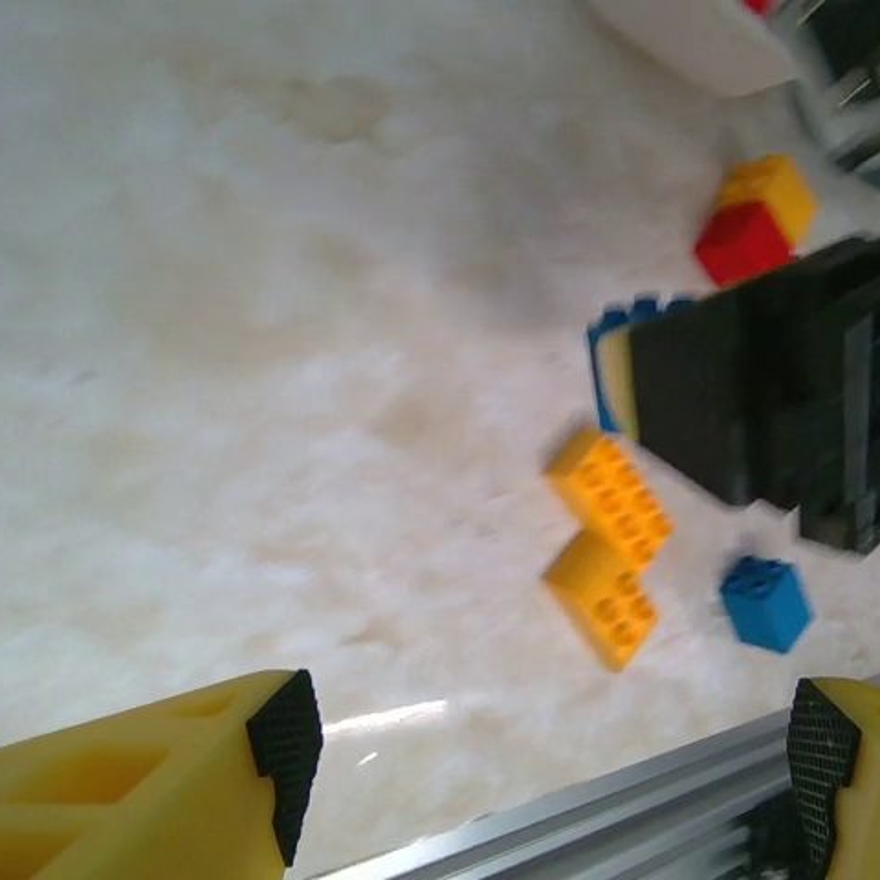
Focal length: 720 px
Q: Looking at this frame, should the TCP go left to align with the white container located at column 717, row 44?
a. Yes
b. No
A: b
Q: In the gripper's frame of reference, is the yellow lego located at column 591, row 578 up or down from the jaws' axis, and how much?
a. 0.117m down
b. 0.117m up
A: a
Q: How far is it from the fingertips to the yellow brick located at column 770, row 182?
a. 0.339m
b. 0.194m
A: a
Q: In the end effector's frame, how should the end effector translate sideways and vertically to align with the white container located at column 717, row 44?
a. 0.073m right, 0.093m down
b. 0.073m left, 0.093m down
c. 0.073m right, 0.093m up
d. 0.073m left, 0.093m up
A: c
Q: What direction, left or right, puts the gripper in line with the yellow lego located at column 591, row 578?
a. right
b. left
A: a
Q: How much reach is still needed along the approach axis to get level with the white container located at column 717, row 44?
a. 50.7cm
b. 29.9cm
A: b
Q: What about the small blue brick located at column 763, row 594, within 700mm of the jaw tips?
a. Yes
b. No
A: a
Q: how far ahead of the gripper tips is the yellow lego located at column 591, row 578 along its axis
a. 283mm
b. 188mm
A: b
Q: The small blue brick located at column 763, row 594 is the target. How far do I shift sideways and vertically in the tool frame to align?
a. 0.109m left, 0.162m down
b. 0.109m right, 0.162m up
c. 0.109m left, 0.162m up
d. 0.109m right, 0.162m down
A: d
